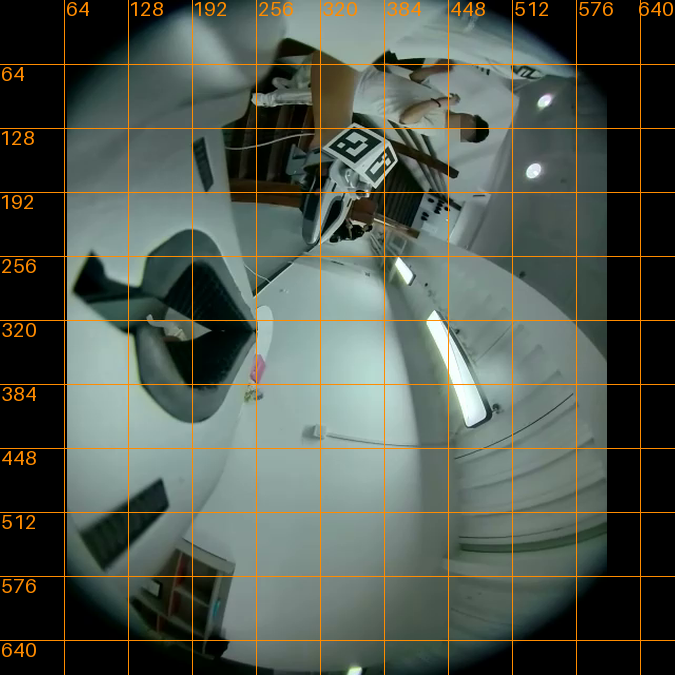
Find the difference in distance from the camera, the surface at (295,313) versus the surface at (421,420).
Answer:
0.63 m
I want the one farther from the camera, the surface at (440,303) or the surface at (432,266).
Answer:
the surface at (432,266)
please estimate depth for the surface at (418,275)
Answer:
2.53 m
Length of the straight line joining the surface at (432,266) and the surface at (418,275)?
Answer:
0.41 m
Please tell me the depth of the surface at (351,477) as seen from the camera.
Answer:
0.82 m
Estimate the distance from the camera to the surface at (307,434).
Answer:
0.98 m
